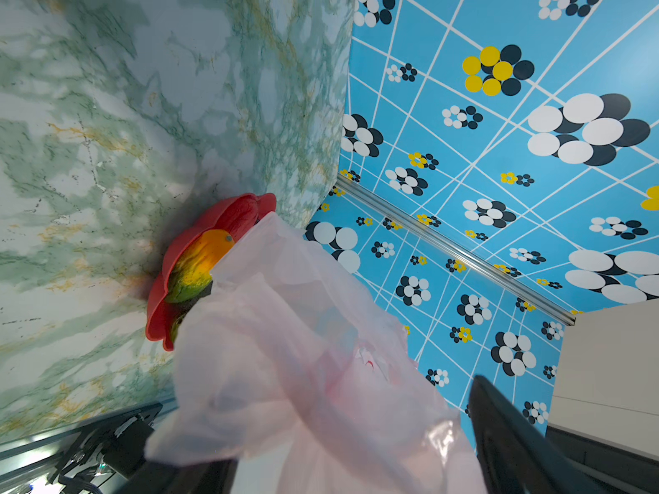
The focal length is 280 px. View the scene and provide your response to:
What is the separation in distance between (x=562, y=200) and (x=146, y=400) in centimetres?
96.7

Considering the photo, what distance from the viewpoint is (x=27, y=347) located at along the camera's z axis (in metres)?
0.296

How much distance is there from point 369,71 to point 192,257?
1.761 ft

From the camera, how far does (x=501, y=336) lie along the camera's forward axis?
0.923m

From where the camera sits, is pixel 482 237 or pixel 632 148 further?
pixel 482 237

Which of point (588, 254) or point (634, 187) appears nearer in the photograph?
point (634, 187)

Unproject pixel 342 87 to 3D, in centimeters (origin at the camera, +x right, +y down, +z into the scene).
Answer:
(3.2, -33.9, 61.9)

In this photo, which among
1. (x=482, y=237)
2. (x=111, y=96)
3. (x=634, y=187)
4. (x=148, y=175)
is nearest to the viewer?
(x=111, y=96)

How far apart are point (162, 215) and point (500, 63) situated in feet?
1.886

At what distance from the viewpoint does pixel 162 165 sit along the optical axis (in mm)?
310

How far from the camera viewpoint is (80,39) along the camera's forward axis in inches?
7.73

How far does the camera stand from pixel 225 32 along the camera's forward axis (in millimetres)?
285

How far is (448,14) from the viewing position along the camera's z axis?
0.445 metres

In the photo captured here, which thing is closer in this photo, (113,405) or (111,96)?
(111,96)

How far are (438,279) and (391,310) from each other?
0.205m

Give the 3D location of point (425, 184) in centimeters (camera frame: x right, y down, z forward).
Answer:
(29.4, -17.8, 82.5)

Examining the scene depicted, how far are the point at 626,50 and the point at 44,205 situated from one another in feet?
2.258

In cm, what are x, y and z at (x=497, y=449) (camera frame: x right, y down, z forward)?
(4.6, 5.1, 7.5)

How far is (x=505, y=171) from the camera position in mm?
630

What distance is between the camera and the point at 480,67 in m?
0.482

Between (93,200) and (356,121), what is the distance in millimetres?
646

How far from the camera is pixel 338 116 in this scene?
27.18 inches

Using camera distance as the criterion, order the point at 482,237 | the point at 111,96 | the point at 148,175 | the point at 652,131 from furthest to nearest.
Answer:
the point at 482,237 → the point at 652,131 → the point at 148,175 → the point at 111,96
